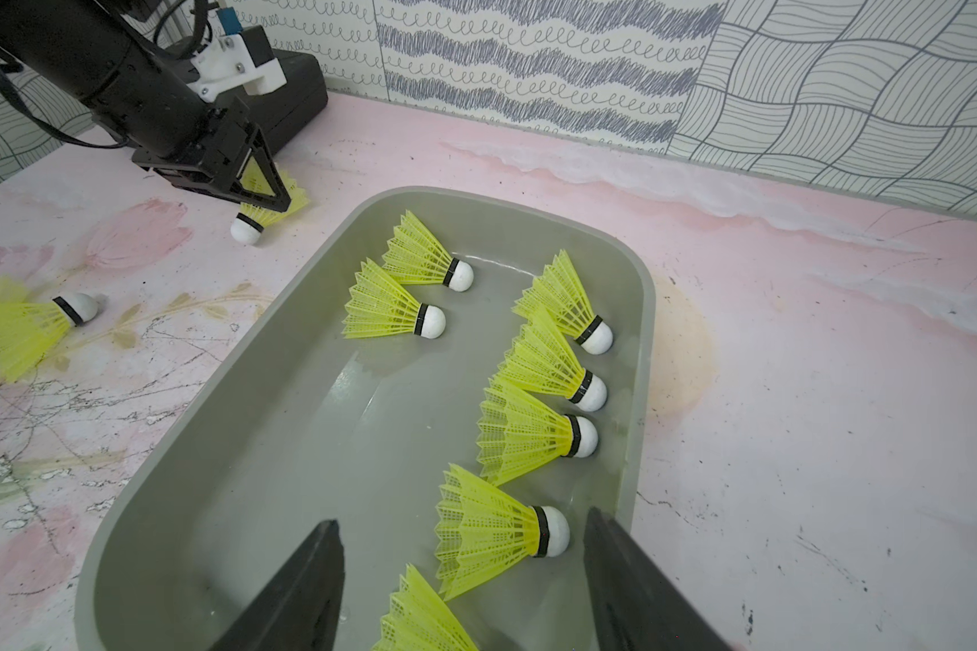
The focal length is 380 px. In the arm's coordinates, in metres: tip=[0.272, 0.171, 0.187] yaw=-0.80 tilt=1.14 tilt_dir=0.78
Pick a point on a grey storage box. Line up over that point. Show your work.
Grey storage box: pixel (167, 459)
Where the gripper would land: (466, 603)
Gap right in the image ≈ -0.173 m
Gap up in the image ≈ 0.058 m
Image right, in the arm's axes = (cos(yaw), sin(yaw)) = (cos(-0.80), sin(-0.80)) = (0.697, -0.717)
Image up, in the arm's axes = (-sin(yaw), cos(yaw)) = (0.717, 0.697)
Move = gap right * image right + gap up * image up = -0.173 * (0.697, -0.717) + 0.058 * (0.717, 0.697) = (-0.079, 0.164) m
Goal = tip + move = (0.272, 0.171) + (-0.079, 0.164) = (0.193, 0.335) m
Length of the move = sqrt((-0.079)^2 + 0.164^2) = 0.182 m
Lined up to begin with (within 0.02 m)? 0.182 >= 0.02, so no
